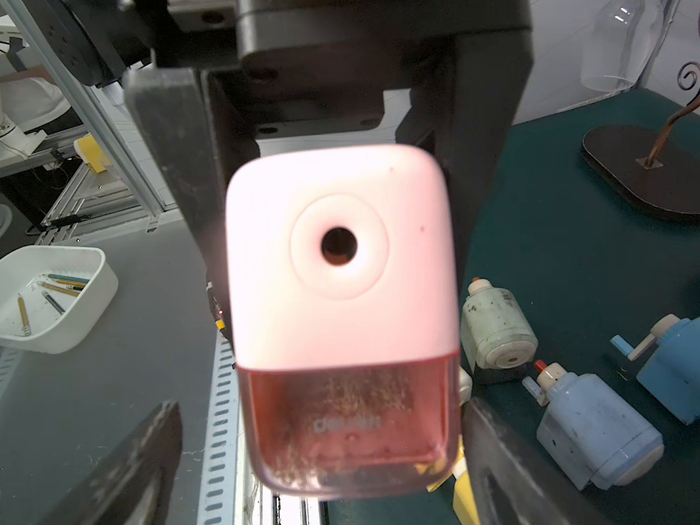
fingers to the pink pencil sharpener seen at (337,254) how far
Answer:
About 0.048 m straight-line.
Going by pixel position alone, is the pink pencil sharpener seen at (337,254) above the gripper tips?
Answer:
Yes.
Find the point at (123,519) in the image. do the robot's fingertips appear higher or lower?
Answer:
The robot's fingertips are higher in the image.
